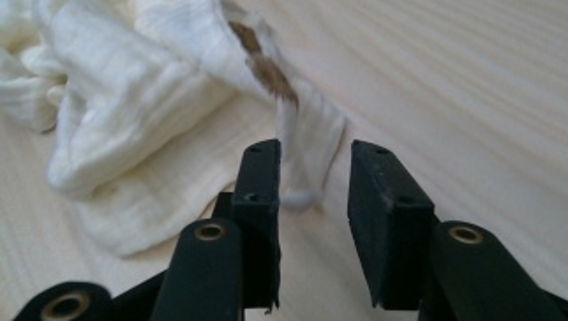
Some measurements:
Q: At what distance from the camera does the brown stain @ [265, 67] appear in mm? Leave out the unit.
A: 128
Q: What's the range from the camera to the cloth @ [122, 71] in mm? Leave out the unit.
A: 140
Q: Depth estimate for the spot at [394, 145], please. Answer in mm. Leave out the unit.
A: 155
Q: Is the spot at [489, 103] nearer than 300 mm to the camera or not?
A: Yes
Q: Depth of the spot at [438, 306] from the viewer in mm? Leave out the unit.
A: 68
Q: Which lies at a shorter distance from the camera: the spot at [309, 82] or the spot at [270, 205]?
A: spot at [270, 205]
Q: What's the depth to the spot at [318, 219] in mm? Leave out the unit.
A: 145
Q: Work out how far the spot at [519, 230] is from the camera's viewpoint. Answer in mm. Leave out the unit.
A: 132
